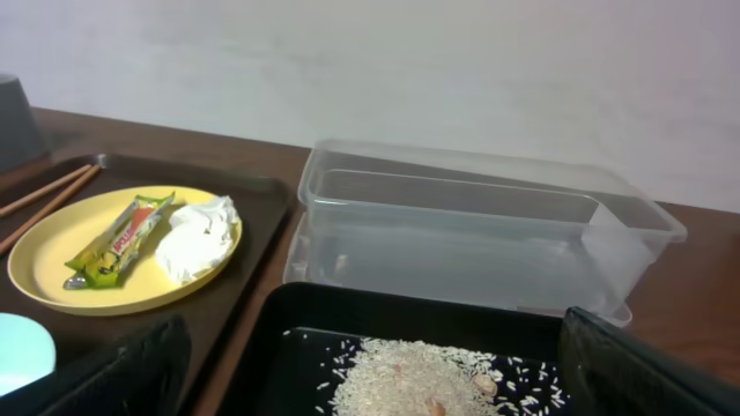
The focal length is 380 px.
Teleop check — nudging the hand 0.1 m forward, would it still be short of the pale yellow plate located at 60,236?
Yep.
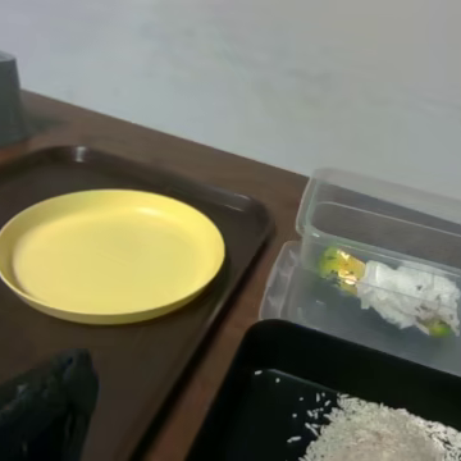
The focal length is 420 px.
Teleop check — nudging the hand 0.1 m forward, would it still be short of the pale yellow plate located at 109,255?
Yep.
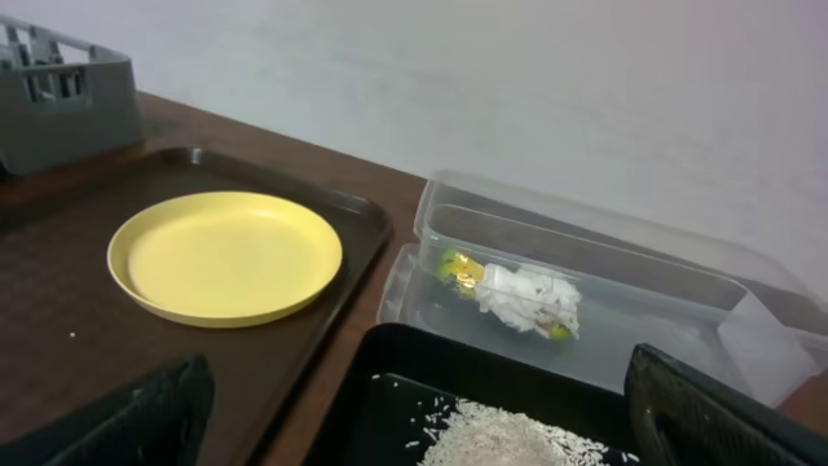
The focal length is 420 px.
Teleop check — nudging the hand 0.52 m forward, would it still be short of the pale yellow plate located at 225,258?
Nope.
